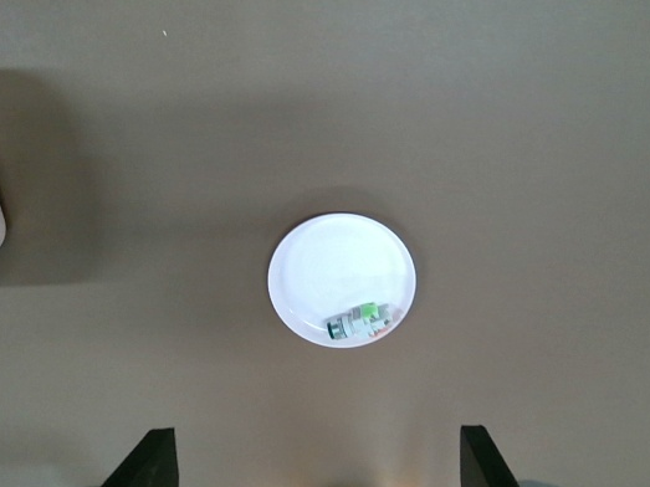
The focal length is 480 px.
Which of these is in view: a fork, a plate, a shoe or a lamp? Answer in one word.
Plate
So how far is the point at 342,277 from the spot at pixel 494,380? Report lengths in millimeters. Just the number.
269
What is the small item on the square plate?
The plate is round; a small bottle-like item.
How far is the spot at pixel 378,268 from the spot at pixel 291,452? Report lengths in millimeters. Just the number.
329
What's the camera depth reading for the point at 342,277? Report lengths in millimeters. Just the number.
612
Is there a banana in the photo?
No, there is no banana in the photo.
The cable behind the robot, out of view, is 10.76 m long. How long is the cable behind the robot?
The cable behind the robot is 10.76 m long.
